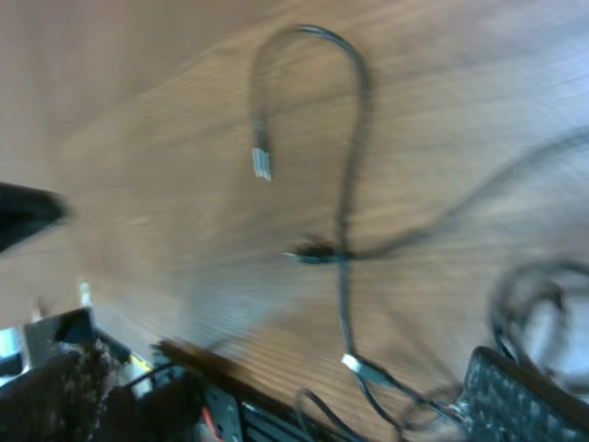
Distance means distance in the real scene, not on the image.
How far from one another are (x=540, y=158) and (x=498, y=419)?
16.6cm

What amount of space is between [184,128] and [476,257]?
1.143 ft

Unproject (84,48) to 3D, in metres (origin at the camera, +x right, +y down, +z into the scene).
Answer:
(-0.349, -0.286, 0.651)

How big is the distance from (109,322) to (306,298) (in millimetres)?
623

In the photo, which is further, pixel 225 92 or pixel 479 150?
pixel 225 92

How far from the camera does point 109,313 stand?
81.0 cm

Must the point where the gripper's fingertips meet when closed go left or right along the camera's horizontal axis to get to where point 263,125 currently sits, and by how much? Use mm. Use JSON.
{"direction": "left", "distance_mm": 27}

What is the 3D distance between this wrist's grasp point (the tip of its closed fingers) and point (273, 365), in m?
0.34

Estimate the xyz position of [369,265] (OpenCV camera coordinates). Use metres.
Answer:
(0.057, 0.033, 0.299)

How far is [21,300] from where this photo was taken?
847 mm

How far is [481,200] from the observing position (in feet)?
0.76

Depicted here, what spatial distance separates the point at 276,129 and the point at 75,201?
0.68 m

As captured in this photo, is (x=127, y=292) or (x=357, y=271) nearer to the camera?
(x=357, y=271)

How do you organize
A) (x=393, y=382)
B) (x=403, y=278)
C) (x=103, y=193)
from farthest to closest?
1. (x=103, y=193)
2. (x=393, y=382)
3. (x=403, y=278)

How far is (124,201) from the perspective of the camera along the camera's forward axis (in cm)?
63.8

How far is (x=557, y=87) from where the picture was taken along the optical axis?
0.635 ft

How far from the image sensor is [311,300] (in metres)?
0.35

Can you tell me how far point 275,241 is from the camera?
37.5 centimetres

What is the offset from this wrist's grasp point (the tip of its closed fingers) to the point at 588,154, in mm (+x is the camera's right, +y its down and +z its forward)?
(142, -66, 95)

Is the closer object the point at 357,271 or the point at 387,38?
the point at 387,38

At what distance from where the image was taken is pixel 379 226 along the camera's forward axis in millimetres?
286

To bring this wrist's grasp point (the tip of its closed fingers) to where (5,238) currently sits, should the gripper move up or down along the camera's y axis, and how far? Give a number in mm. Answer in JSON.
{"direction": "up", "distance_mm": 25}

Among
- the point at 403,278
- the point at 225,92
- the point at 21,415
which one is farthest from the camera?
the point at 225,92

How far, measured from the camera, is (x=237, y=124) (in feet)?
1.26

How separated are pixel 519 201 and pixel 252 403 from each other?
1.109ft

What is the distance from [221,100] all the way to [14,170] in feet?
2.30

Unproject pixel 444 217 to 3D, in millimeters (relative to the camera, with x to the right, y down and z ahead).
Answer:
(94, -2, 249)
